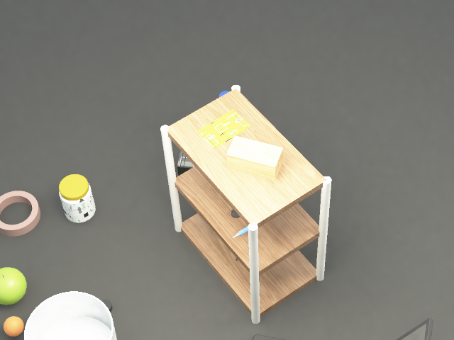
Q: i need the depth for the spot at pixel (4,317)
Answer in m.
A: 2.01 m from the camera.
Q: Please report the distance between the lens and the jar at (76,198). Answer in m.
A: The jar at (76,198) sits about 2.07 m away.
Q: Would the spot at pixel (385,6) be farther from the viewpoint than the ball at (13,326)? Return a boolean.
A: True
Q: Depth-wise, which is further back, the spot at pixel (165,93) or the spot at pixel (233,203)?
A: The spot at pixel (165,93) is the more distant one.
Q: From the camera, how far is the card at (223,129)? Answer in m.
A: I'd say 1.85 m.
Q: Which of the spot at pixel (241,158) and the spot at pixel (347,274) is the camera farther from?
A: That's the spot at pixel (347,274).
